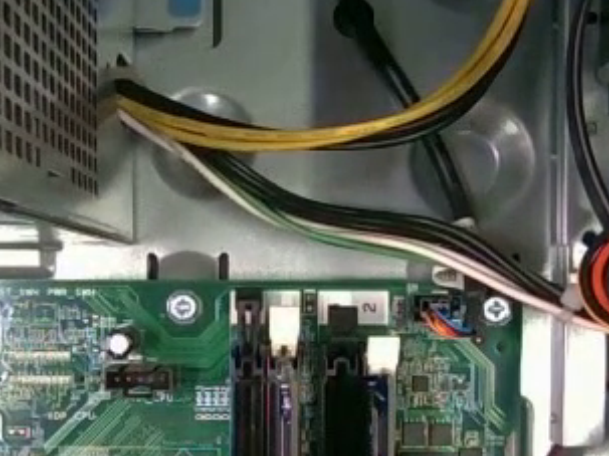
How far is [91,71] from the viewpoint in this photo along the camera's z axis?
154 mm

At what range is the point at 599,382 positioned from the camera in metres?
0.192

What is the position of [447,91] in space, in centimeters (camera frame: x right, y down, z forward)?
(2.7, -2.6, 15.7)

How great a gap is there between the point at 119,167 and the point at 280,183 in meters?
0.038

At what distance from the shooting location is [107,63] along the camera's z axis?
16.9 centimetres

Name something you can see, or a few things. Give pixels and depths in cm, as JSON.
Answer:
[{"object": "motherboard", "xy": [23, 408], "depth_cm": 18.1}]

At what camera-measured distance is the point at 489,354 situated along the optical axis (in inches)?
7.36

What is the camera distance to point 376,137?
0.163 m

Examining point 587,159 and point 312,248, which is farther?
point 312,248

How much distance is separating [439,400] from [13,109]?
119 mm

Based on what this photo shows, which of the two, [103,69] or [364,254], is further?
[364,254]

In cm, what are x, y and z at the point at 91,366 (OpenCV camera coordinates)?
(-5.0, 3.3, 18.3)

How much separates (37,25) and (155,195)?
8.0cm

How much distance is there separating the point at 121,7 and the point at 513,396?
0.127 m

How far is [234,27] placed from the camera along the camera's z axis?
0.201 meters

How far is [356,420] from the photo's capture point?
17.0 centimetres

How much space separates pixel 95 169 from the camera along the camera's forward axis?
156 mm

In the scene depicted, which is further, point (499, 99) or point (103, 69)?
point (499, 99)
